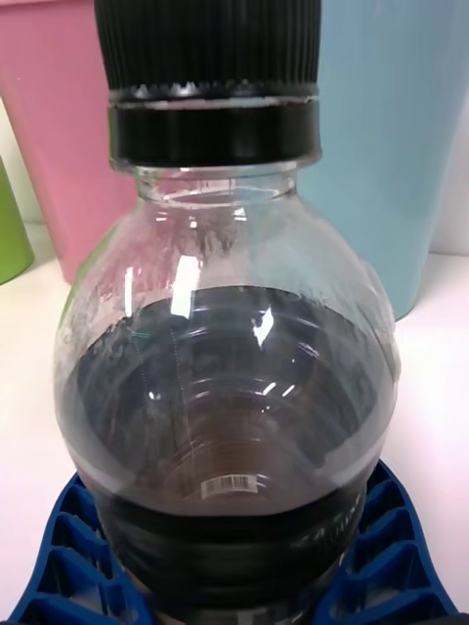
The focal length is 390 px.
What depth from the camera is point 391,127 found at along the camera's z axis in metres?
0.215

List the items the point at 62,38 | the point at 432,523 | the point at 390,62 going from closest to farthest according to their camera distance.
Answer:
the point at 432,523 → the point at 390,62 → the point at 62,38

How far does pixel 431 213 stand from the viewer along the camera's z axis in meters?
0.264

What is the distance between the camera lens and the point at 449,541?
160 mm

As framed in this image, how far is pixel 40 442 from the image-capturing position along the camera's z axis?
21.6cm

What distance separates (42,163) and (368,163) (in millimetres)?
252

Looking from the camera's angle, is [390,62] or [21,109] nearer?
[390,62]

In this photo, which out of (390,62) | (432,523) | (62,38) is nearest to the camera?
(432,523)

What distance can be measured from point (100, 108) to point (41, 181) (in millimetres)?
85

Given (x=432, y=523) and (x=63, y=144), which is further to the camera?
(x=63, y=144)

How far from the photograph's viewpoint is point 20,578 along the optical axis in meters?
0.156

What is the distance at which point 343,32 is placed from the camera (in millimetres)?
191

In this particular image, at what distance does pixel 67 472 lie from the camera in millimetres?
198

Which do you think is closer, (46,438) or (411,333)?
(46,438)

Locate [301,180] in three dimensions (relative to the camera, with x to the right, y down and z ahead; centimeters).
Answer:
(4.4, -8.4, 23.8)

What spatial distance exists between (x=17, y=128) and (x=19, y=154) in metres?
0.232

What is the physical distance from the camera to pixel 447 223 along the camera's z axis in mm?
382

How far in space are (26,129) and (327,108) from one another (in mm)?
232

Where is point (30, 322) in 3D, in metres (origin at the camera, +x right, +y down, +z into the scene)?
(-0.171, 0.006, 0.328)

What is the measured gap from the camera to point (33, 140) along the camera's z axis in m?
0.301

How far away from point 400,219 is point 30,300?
0.325 metres

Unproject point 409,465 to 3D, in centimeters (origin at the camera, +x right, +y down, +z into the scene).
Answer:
(9.0, 7.5, 19.1)

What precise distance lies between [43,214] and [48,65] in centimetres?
12.7
